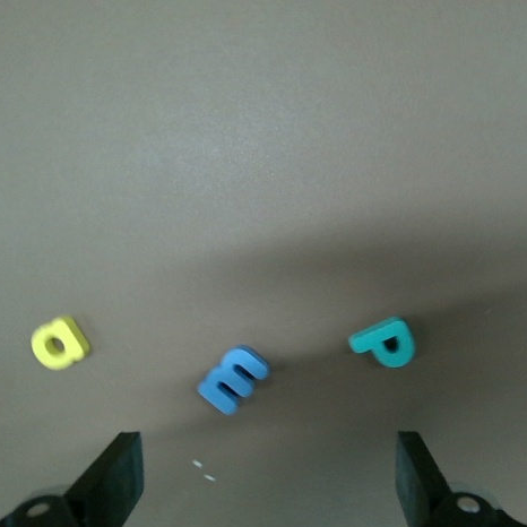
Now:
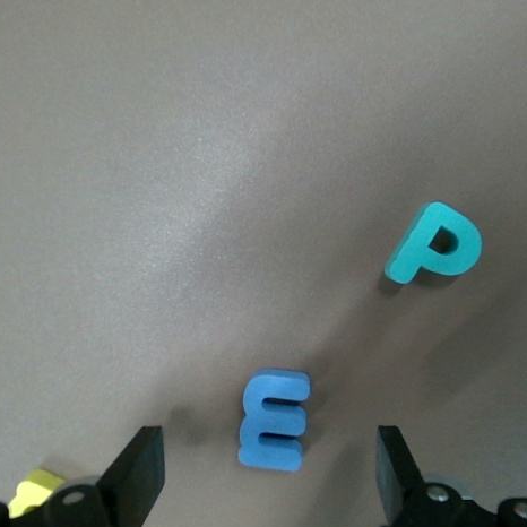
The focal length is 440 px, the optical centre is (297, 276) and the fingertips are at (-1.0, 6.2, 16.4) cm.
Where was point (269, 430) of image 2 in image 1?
[226, 382]
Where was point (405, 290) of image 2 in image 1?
[354, 355]
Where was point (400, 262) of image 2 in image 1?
[360, 340]
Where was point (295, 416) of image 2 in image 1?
[247, 384]
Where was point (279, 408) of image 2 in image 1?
[240, 374]
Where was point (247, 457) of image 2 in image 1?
[202, 389]
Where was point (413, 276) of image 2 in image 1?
[363, 351]
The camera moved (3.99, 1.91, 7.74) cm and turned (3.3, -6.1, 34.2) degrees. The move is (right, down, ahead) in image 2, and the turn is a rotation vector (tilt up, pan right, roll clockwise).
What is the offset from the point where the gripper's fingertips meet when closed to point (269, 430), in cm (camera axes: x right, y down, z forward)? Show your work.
In image 1: (226, 382)
Lens distortion: small
Without the rotation = (226, 382) rotated by (-3.3, 6.1, -34.2) degrees = (350, 416)
Shift in x = 350 − 269 = 81 px
Pixels from centre = 350 − 297 = 53 px
Depth = (focal length × move right − pixels from centre × move ahead) ÷ shift = (440 × 3.99 − 53 × 7.74) ÷ 81 = (1755.6 − 410.22) ÷ 81 = 1345.38 ÷ 81 = 16.6 cm
Right of the camera = (x − centre x) × depth ÷ focal length = (269 − 297) × 16.6 ÷ 440 = -1.1 cm
Down from the camera = (y − centre y) × depth ÷ focal length = (430 − 276) × 16.6 ÷ 440 = 5.8 cm
Offset = (right, down, depth) − fingertips = (-1.1, 5.8, 16.6) − (-1.0, 6.2, 16.4) = (-0.1, -0.4, 0.2) cm
Between the fingers? yes
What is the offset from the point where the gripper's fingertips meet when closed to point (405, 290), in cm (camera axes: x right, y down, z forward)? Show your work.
In image 1: (354, 355)
Lens distortion: small
Without the rotation = (354, 355) rotated by (-3.3, 6.1, -34.2) degrees = (444, 321)
Shift in x = 444 − 405 = 39 px
Pixels from centre = 444 − 297 = 147 px
Depth = (focal length × move right − pixels from centre × move ahead) ÷ shift = (440 × 3.99 − 147 × 7.74) ÷ 39 = (1755.6 − 1137.78) ÷ 39 = 617.82 ÷ 39 = 15.8 cm
Right of the camera = (x − centre x) × depth ÷ focal length = (405 − 297) × 15.8 ÷ 440 = 3.9 cm
Down from the camera = (y − centre y) × depth ÷ focal length = (290 − 276) × 15.8 ÷ 440 = 0.5 cm
Offset = (right, down, depth) − fingertips = (3.9, 0.5, 15.8) − (-1.0, 6.2, 16.4) = (4.9, -5.7, -0.6) cm
Between the fingers? no
